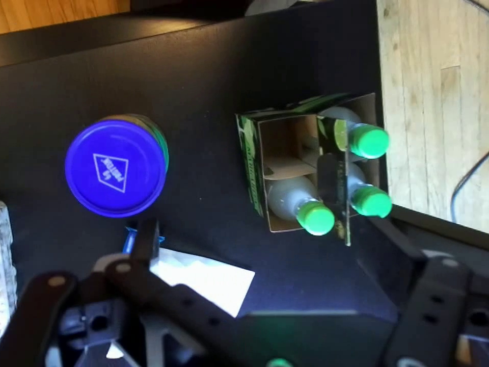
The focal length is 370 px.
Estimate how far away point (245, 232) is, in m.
0.489
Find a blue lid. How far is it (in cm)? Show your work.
Pixel: (114, 156)
Opposite edges: (65, 168), (164, 168)
Span in pixels = 164 - 65 = 99 px
Physical span: about 8.7 cm
Distance = focal length * physical span / span in pixels = 370 * 8.7 / 99 = 32.5 cm
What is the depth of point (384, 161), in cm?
47.4
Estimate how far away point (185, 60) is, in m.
0.434
